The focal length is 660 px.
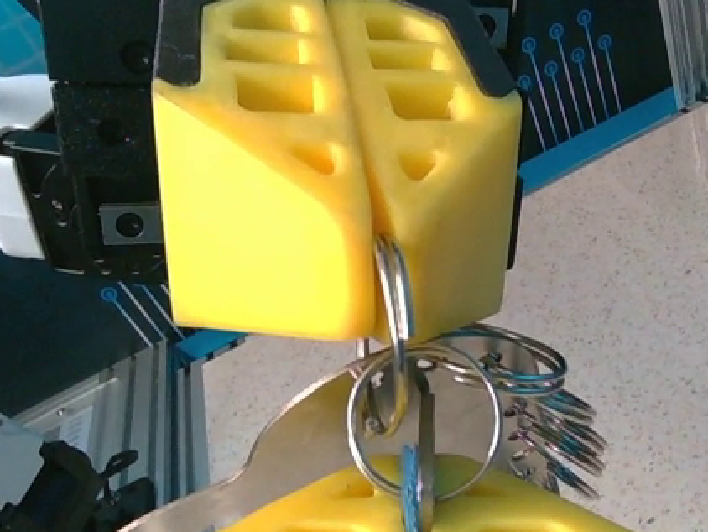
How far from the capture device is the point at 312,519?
0.244 feet

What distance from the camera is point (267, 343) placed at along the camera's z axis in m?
0.724

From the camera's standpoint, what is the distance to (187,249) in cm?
8.6

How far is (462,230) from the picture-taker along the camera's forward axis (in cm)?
7.9

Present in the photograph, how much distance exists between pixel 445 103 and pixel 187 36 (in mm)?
38

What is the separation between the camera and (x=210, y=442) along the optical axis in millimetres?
639

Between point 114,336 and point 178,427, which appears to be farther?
point 114,336

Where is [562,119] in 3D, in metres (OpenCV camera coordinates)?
(0.259, -0.181, 0.791)

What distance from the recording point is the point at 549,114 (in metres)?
0.784

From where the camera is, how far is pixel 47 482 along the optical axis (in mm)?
468

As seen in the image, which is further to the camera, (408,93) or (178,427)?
(178,427)

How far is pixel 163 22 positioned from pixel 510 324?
0.525m

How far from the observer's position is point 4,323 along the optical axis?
0.760m

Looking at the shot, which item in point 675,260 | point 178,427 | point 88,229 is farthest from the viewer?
point 178,427

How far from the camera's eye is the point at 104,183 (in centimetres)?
14.9

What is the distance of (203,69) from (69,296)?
2.416ft

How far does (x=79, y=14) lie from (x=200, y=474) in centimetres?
54.7

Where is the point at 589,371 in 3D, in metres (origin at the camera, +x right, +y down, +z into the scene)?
(0.187, 0.084, 0.509)

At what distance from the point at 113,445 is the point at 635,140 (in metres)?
0.654

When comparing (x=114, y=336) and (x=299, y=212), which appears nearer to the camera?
(x=299, y=212)

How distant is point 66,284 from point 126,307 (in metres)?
0.069

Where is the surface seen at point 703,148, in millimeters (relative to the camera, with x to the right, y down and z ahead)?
(372, -125, 664)

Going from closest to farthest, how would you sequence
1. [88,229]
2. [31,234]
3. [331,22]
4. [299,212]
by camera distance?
[299,212], [331,22], [88,229], [31,234]
